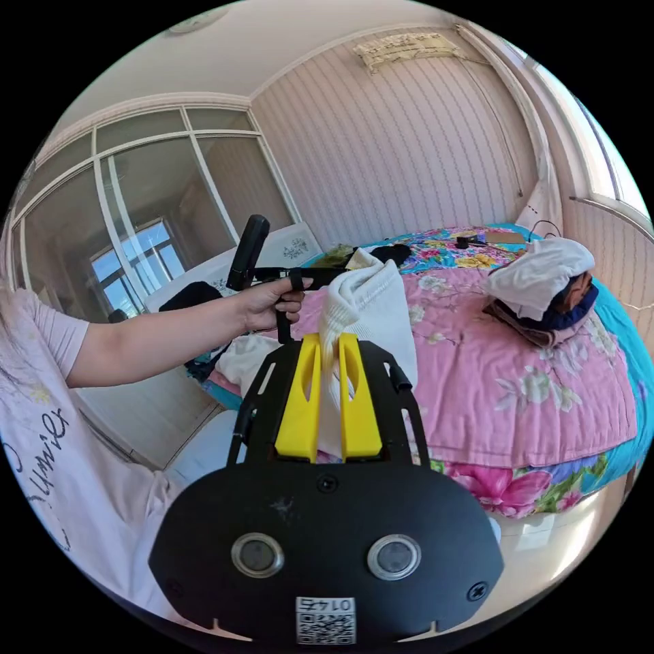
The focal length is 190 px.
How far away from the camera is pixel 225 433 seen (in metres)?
0.598

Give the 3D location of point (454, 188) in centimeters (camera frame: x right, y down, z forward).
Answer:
(150.9, -173.3, 157.2)

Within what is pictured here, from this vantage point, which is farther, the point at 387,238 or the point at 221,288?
the point at 387,238

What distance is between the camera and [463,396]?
41.2 centimetres

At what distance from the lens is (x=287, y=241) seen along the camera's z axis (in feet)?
8.109

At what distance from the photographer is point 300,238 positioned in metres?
2.619

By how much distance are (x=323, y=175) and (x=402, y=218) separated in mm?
1259

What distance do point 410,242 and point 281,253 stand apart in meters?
1.631

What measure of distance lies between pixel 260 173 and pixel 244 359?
9.769 ft

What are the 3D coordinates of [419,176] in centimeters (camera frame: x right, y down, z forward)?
(110.4, -189.8, 167.0)

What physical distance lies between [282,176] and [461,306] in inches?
119.40

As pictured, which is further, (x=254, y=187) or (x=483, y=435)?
(x=254, y=187)

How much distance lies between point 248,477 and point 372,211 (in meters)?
2.846

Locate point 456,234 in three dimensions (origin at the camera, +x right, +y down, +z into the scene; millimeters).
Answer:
(1358, -1045, 1586)

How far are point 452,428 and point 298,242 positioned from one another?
111.61 inches

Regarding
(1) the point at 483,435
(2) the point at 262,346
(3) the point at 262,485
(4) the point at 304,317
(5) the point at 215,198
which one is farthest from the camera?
(5) the point at 215,198

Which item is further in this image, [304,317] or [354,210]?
[354,210]

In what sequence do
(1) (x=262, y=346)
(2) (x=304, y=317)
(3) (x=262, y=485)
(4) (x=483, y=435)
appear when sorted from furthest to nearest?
(2) (x=304, y=317), (1) (x=262, y=346), (4) (x=483, y=435), (3) (x=262, y=485)

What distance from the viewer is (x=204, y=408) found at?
1.823m

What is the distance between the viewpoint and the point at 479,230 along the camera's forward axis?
152.0 centimetres

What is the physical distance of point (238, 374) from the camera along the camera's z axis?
826mm

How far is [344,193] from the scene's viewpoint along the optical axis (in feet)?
7.246

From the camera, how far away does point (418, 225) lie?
6.896 ft
